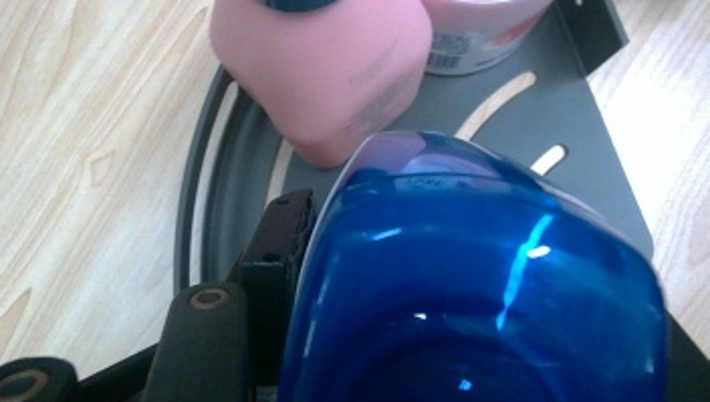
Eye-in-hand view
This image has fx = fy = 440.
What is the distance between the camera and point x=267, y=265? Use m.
0.086 meters

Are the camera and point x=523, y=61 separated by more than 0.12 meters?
yes

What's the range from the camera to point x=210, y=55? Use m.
0.238 meters

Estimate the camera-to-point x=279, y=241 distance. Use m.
0.096 meters

